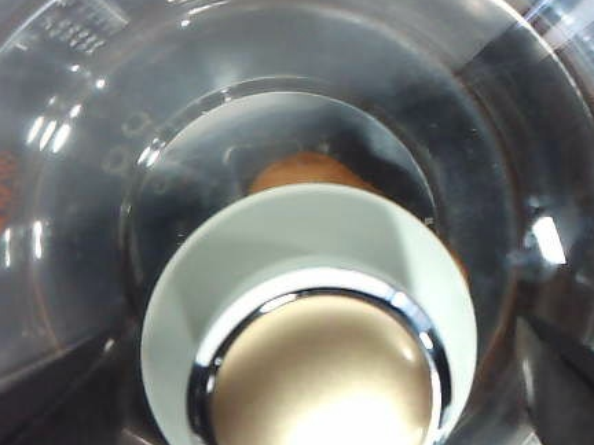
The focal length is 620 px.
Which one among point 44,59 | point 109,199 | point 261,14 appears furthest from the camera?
point 109,199

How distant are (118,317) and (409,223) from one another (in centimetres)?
17.5

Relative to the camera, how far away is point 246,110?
25.6cm

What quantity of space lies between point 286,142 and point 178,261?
135 mm

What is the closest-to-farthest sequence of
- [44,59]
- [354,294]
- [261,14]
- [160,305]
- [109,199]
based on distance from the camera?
[354,294], [160,305], [44,59], [261,14], [109,199]

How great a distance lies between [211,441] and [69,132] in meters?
0.140

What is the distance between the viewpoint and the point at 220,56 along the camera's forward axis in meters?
0.231

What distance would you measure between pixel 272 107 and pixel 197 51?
0.043 m

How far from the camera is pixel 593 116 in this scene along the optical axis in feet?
0.592

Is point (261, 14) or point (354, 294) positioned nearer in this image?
point (354, 294)

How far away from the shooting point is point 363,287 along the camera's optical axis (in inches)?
4.23

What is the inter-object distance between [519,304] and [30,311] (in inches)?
7.37

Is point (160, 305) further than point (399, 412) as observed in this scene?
Yes

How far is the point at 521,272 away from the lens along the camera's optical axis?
253 millimetres

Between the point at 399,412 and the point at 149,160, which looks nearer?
the point at 399,412

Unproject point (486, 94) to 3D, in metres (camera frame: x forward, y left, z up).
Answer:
(0.227, -0.070, 0.048)

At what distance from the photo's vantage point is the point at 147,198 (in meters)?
0.261

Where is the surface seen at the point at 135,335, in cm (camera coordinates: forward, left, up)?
(12.2, 3.0, -2.1)

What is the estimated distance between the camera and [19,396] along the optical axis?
0.318ft

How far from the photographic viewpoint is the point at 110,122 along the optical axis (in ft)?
0.754

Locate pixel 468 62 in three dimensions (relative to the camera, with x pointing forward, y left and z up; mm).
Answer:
(218, -61, 57)

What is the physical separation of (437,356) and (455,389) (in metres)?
0.022

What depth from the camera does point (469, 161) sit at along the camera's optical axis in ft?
0.815
